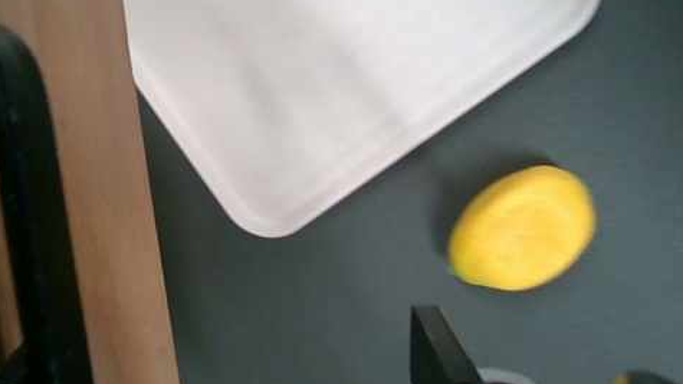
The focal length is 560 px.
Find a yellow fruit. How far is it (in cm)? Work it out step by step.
Location: (524, 227)
Endpoints: (464, 281), (581, 181)
Apparent size = sqrt((581 - 464)^2 + (281 - 181)^2) = 154 px
Physical size: about 8.5 cm
Depth = focal length * physical size / apparent size = 560 * 8.5 / 154 = 30.9 cm
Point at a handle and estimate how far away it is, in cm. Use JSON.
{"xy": [26, 212], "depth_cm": 10.5}
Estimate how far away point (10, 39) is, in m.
0.113
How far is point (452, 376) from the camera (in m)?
0.105
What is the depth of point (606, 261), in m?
0.325
